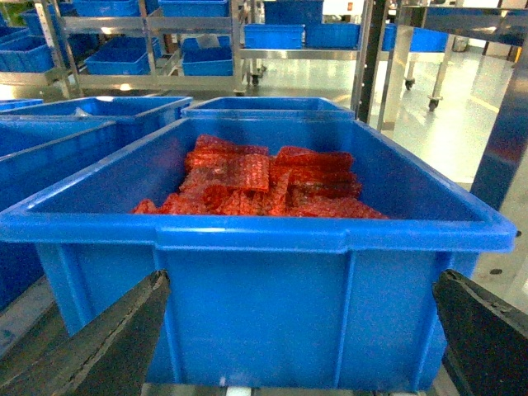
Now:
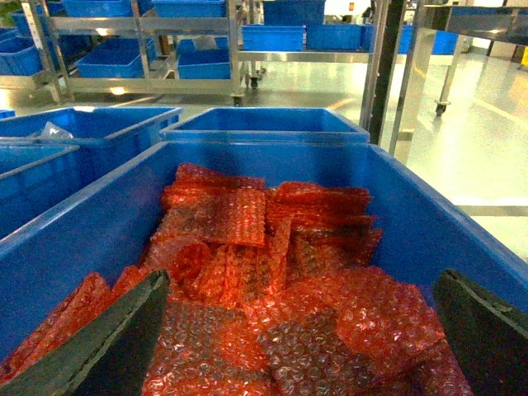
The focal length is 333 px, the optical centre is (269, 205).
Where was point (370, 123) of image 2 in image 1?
[358, 109]
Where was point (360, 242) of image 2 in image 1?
[344, 194]
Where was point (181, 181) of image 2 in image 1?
[200, 149]
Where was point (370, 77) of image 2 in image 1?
[359, 68]
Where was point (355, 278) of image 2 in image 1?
[335, 202]
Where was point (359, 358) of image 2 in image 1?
hidden
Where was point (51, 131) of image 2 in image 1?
[81, 115]
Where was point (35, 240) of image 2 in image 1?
[114, 165]
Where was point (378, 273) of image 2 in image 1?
[352, 200]
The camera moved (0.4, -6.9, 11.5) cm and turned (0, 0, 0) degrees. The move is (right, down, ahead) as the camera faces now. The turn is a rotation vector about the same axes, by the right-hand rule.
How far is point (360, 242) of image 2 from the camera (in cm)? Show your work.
Same point in image 1: (344, 194)
Lens distortion: small
With the camera's turn undone = (344, 194) rotated by (0, 0, 0) degrees = (344, 194)
Disparity in y = 194 - 242 = -48 px
Pixels from centre = 194 - 205 = -11 px
Depth = (focal length * move down - pixels from centre * move ahead) / disparity = (333 * (-6.9) - (-11) * 11.5) / (-48) = (-2297.7 - (-126.5)) / (-48) = -2171.2 / (-48) = 45.2 cm
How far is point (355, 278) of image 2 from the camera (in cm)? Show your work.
Same point in image 1: (335, 202)
Lens distortion: small
With the camera's turn undone = (335, 202) rotated by (0, 0, 0) degrees = (335, 202)
Disparity in y = 202 - 278 = -76 px
Pixels from centre = 202 - 205 = -3 px
Depth = (focal length * move down - pixels from centre * move ahead) / disparity = (333 * (-6.9) - (-3) * 11.5) / (-76) = (-2297.7 - (-34.5)) / (-76) = -2263.2 / (-76) = 29.8 cm
